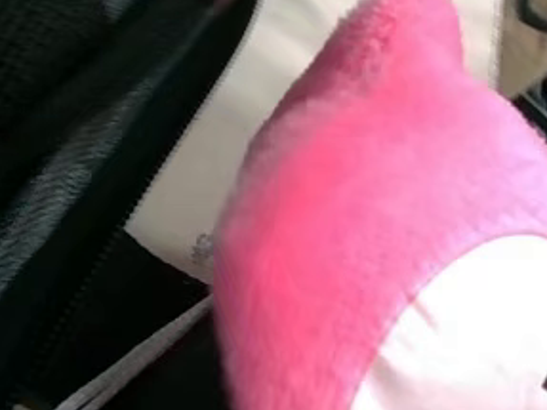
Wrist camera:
### Which is the more distant of the toy @ [391, 370] and the surface at [317, 71]? Tell me briefly.
It's the surface at [317, 71].

### From where this photo was taken, how far away is the surface at [515, 168]? Tell me briefly.
It's roughly 68 mm from the lens.

### how far apart the surface at [317, 71] and the toy @ [391, 370]
Tell me briefly.
About 38 mm, straight-line.

### Is the surface at [544, 287] more remote from the camera than the surface at [355, 16]? (Y/N)
N

### I want to know how far the surface at [439, 166] is from the camera. Tell me briefly.
About 67 mm from the camera.

